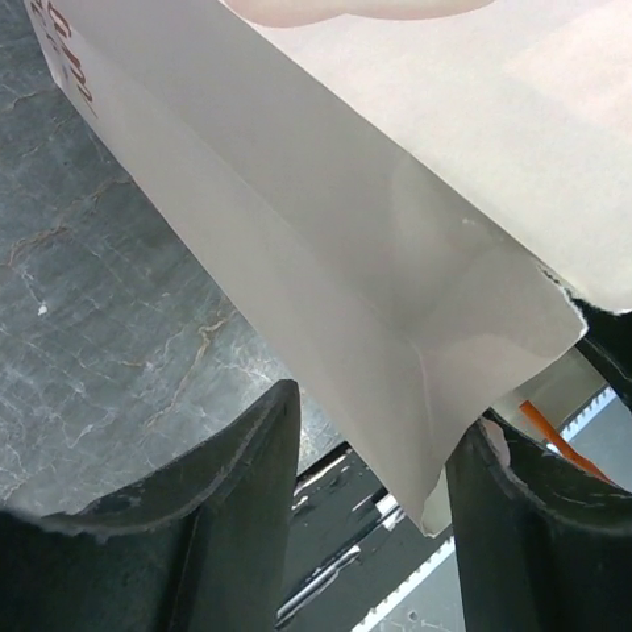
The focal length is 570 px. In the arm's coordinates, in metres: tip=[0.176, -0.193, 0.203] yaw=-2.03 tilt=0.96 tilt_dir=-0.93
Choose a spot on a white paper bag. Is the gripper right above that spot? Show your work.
White paper bag: at (431, 152)
Going straight down, the gripper lands at: (179, 333)
Gap right in the image: about -0.018 m (measured parallel to the ground, though from here the point appears right of the landing spot)
Gap up in the image: about 0.049 m
Image right, in the arm's axes = (cos(yaw), sin(yaw)) = (cos(-2.03), sin(-2.03)) = (-0.443, -0.896)
Image up, in the arm's axes = (-sin(yaw), cos(yaw)) = (0.896, -0.443)
Move = gap right * image right + gap up * image up = -0.018 * (-0.443, -0.896) + 0.049 * (0.896, -0.443) = (0.052, -0.006) m
New position = tip + move = (0.176, -0.193) + (0.052, -0.006) = (0.228, -0.199) m
Distance to move = sqrt(0.052^2 + (-0.006)^2) = 0.052 m
Lined up (within 0.02 m)? 0.052 >= 0.02, so no
